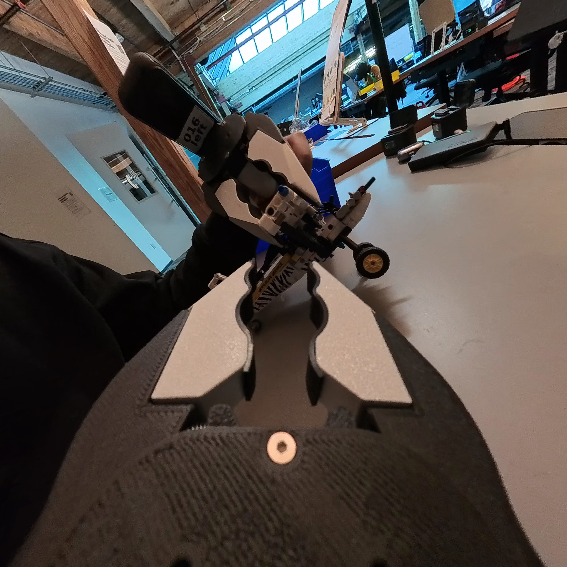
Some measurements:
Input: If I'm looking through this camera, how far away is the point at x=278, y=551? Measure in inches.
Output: roughly 1.5in
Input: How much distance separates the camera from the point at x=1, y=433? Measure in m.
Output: roughly 0.203m
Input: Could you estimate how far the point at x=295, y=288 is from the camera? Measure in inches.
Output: roughly 14.2in
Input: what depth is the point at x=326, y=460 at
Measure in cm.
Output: roughly 4.8cm
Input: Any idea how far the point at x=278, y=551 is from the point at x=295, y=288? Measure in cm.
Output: roughly 32.5cm
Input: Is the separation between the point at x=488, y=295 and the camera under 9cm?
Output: no
